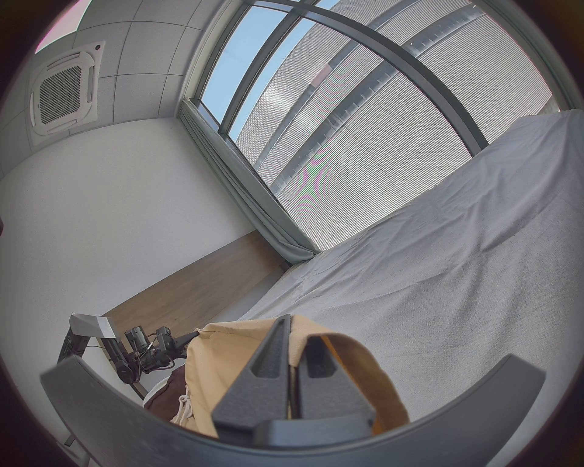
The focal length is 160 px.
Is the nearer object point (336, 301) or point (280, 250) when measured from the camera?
point (336, 301)

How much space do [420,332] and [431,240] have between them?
0.864 ft

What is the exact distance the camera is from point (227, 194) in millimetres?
1469

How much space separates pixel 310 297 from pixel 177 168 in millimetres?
1626

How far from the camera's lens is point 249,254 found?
49.97 inches

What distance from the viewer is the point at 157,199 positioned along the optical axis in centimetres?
102.9

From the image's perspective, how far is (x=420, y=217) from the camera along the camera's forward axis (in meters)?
0.475

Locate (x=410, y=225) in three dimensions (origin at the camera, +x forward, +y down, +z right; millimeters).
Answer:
(489, -30, 434)

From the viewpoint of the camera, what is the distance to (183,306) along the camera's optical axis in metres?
0.802

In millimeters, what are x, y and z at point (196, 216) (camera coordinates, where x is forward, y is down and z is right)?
(1176, -145, -779)

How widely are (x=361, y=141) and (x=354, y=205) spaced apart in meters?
0.422

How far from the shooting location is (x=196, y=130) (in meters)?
1.412

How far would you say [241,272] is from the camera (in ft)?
3.763

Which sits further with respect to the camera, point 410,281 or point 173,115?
point 173,115

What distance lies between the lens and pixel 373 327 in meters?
0.235

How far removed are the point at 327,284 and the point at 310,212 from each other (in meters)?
0.761

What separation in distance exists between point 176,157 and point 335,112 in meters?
1.533

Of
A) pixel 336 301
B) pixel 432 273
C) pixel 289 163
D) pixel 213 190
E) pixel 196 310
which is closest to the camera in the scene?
pixel 432 273

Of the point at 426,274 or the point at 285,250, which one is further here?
the point at 285,250

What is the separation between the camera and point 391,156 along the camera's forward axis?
2.604 ft

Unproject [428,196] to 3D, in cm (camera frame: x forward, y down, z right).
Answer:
(57.3, -17.2, 63.3)

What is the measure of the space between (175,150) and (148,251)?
115.7 cm

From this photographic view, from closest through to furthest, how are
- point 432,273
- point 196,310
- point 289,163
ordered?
point 432,273
point 196,310
point 289,163
